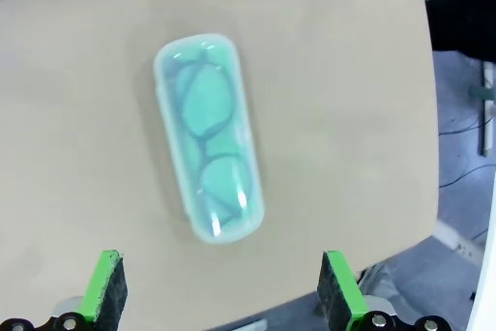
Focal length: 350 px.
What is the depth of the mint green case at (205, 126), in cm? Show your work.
Real size ≈ 16.1 cm
Edge pixels: (190, 37), (226, 242)
Size in pixels = sqrt((226 - 190)^2 + (242 - 37)^2) = 208 px
Depth = focal length * real size / size in pixels = 350 * 16.1 / 208 = 27.1 cm
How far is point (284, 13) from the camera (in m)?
0.27
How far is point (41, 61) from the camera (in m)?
0.23
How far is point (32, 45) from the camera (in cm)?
22.2
